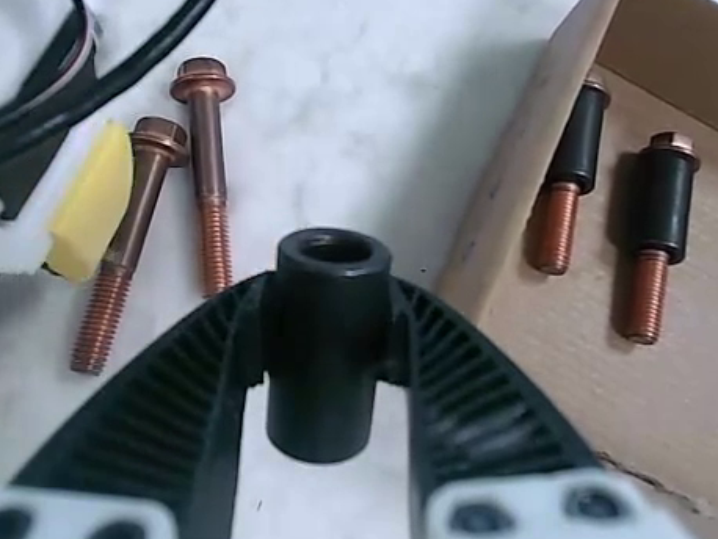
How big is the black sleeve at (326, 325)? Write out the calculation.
Actual size ≈ 4.2 cm
Edge pixels: (318, 463), (333, 228)
Size in pixels = √((333 − 318)² + (463 − 228)²) = 235 px
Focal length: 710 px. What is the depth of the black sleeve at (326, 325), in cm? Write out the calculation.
Depth = focal length × actual size / size in pixels = 710 × 4.2 / 235 = 12.7 cm
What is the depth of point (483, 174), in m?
0.25
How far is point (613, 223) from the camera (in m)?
0.25
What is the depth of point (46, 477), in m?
0.08
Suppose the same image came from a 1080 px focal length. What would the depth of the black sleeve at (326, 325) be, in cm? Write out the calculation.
Depth = focal length × actual size / size in pixels = 1080 × 4.2 / 235 = 19.3 cm
